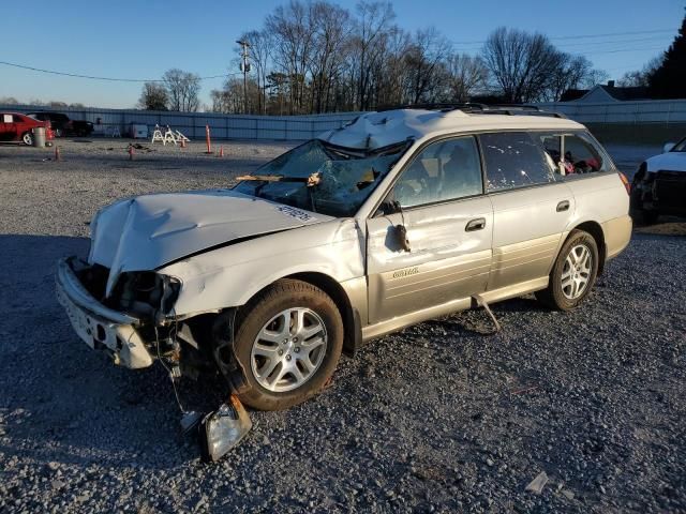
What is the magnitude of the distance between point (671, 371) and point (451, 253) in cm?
181

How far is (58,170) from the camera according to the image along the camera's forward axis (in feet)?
53.4

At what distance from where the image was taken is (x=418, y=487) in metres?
2.75

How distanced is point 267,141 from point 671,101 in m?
29.9

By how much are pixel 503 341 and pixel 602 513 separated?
205 cm

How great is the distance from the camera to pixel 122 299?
332 cm

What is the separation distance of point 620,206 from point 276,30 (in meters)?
73.5

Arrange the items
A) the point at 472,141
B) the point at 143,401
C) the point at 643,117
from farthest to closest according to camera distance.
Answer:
1. the point at 643,117
2. the point at 472,141
3. the point at 143,401

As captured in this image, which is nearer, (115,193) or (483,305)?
(483,305)

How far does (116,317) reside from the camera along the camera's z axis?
9.82ft

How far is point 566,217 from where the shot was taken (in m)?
4.96

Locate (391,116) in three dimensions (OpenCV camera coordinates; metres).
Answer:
(0.41, -1.19, 4.72)

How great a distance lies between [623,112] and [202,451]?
47.8 metres

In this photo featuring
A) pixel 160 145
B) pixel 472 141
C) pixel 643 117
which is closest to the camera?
pixel 472 141

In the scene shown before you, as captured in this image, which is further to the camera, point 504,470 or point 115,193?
point 115,193

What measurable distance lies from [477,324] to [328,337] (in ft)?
6.07

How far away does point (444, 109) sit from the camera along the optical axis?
16.0 ft

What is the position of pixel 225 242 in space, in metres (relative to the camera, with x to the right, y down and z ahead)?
(-0.67, -0.08, 3.22)

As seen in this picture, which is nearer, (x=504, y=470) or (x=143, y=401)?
(x=504, y=470)

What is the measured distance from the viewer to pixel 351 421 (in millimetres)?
3334

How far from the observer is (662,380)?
393 cm

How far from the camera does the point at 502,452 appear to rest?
3061 millimetres

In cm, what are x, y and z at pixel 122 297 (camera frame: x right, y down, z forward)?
(-130, 24, 332)
